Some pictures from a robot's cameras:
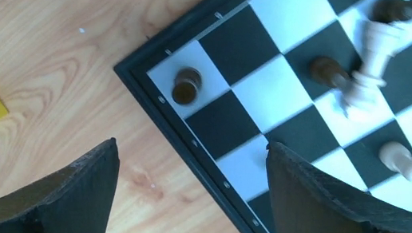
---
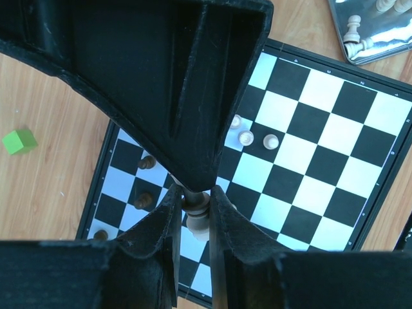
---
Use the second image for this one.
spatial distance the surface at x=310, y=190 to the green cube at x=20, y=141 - 35.2 cm
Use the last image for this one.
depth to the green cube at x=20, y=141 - 34.1 cm
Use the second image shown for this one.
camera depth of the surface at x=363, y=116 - 29.1 cm
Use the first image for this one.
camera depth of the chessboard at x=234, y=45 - 19.9 cm
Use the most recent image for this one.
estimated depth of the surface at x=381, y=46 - 29.5 cm
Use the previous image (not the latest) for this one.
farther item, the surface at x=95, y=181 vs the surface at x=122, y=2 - The surface at x=122, y=2
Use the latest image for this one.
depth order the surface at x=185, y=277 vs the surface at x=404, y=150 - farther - The surface at x=185, y=277
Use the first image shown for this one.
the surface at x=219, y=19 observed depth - 19.4 cm
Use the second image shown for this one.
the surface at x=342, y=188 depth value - 30.1 cm
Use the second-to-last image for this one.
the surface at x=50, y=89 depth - 23.2 cm
